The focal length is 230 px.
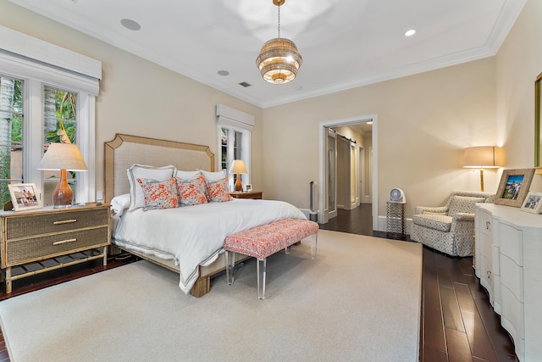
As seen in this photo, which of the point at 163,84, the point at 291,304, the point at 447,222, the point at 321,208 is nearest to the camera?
the point at 291,304

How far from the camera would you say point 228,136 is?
527 centimetres

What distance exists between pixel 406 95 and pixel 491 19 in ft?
4.75

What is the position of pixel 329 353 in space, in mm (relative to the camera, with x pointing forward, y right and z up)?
(1372, 345, -1027)

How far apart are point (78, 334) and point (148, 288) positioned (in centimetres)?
66

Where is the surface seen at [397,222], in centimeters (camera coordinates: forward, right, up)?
(422, 231, -76)

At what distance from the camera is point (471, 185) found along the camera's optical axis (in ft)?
12.1

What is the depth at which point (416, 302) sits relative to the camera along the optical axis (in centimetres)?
193

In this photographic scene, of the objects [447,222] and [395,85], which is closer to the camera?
[447,222]

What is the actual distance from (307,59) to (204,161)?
260cm

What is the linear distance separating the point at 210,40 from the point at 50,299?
11.5ft

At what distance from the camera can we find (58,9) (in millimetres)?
2691

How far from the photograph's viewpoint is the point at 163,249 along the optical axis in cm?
226

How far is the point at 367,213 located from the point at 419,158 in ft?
9.32

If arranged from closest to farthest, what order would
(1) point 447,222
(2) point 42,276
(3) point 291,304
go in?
(3) point 291,304, (2) point 42,276, (1) point 447,222

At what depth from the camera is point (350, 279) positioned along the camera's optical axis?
2.38 m

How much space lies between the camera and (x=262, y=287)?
7.13ft

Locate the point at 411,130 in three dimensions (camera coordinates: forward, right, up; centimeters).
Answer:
(420, 255, 93)

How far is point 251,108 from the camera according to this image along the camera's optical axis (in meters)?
5.74

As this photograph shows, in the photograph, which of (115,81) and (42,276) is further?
(115,81)

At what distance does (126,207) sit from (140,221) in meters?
0.48

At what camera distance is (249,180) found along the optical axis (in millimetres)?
5711

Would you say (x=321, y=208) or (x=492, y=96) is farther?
(x=321, y=208)
